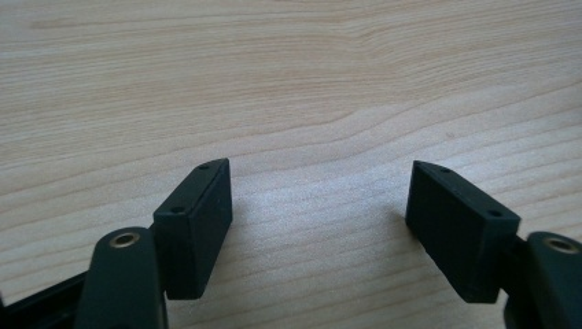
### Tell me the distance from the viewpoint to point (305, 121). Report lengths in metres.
Approx. 0.131 m

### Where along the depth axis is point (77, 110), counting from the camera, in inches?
Approx. 5.2 in

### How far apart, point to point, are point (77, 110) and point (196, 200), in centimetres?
Approx. 10.4 cm

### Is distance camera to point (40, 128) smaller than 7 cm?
No

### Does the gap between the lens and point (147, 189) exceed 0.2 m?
No

